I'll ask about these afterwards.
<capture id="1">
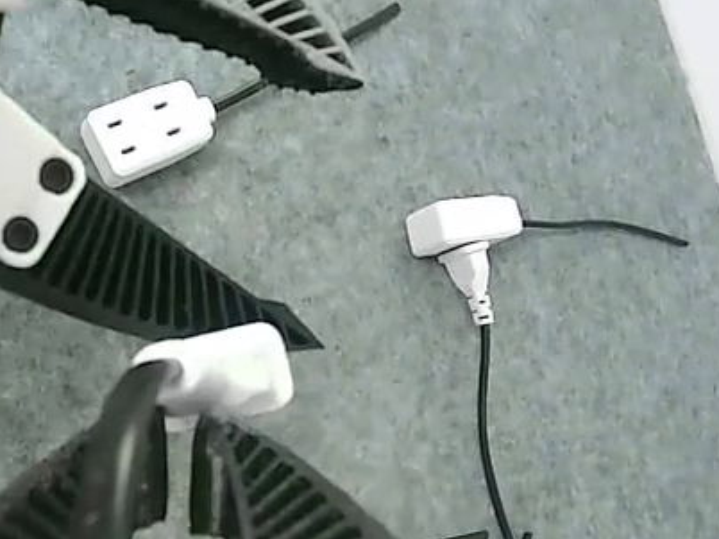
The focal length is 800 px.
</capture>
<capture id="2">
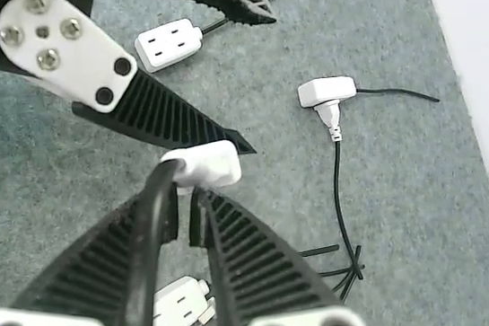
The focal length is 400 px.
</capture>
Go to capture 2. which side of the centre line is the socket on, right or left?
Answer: left
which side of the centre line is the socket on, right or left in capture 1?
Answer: left
